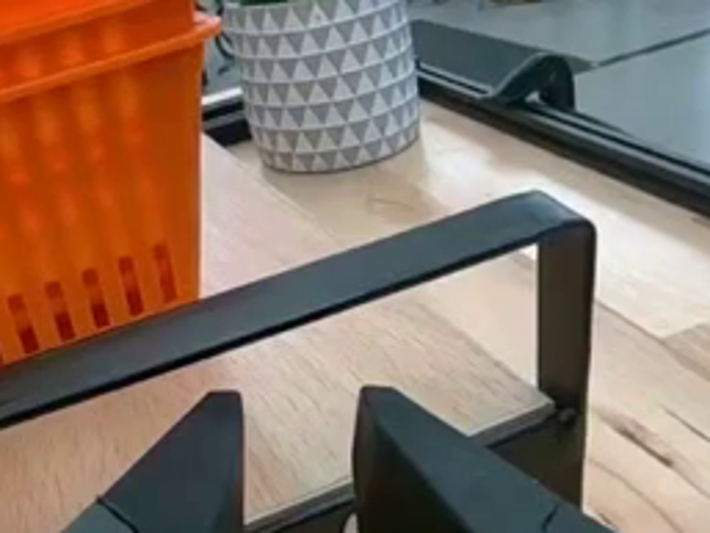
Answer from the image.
What's the distance to the spot at <216, 457> from the camera position? (in m) Answer: The spot at <216, 457> sits about 0.084 m away.
Between the spot at <136, 335> and the spot at <208, 520>, what's closest to the camera? Answer: The spot at <208, 520> is the nearer one.
The spot at <78, 133>: how much farther than the spot at <429, 249>? (in m) Answer: Close to 0.026 m.
Check whether the distance from the camera to the spot at <680, 120> is below 6 m. True or false? Answer: true
